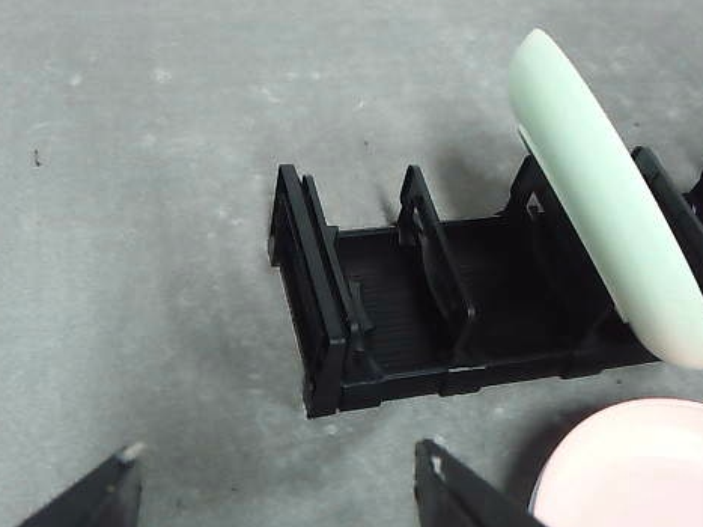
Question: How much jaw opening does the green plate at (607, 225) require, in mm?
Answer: Around 39 millimeters across.

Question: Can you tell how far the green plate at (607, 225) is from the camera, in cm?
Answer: I'd say 29.7 centimeters.

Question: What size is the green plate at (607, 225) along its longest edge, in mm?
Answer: It measures roughly 172 millimeters.

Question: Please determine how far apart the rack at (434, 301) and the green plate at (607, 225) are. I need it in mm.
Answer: Best guess: 125 millimeters.

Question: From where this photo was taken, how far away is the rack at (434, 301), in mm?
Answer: Close to 406 millimeters.

